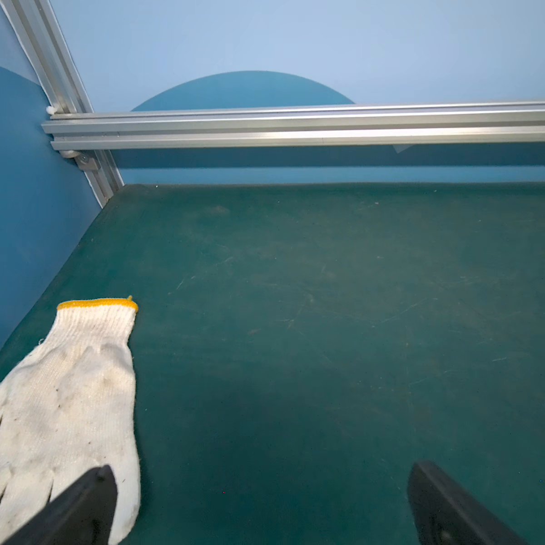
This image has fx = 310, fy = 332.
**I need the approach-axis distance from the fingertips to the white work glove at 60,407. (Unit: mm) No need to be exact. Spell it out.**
ninety-six millimetres

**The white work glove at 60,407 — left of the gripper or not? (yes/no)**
yes

